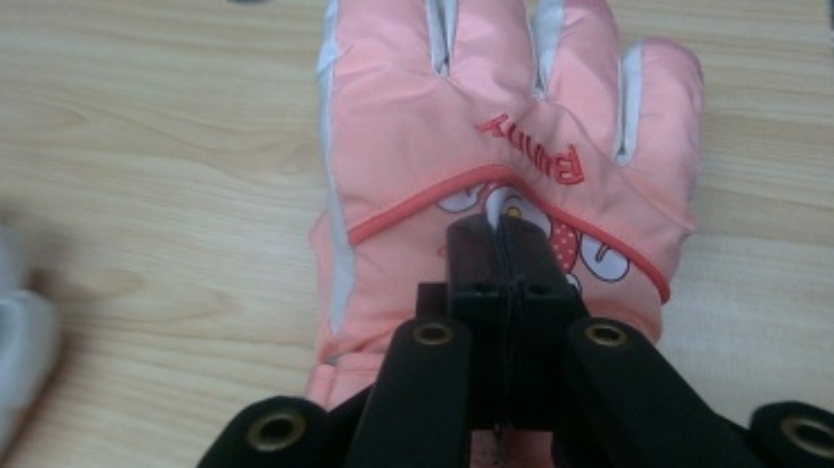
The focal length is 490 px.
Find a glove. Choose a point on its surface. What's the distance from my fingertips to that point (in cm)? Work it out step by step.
Where the fingertips would meet: at (480, 264), depth ≈ 11.2 cm
Glove: at (491, 113), depth ≈ 11.6 cm
Forward = object depth − fingertip depth = 11.6 − 11.2 = 0.4 cm
Right of the fingertips ≈ 0.3 cm
Down from the fingertips ≈ -3.5 cm
Straight-line distance = √(forward² + right² + down²) = √(0.4² + 0.3² + (-3.5)²) = 3.5 cm
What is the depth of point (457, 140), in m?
0.11
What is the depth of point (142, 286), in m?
0.17
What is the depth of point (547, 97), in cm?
13.2
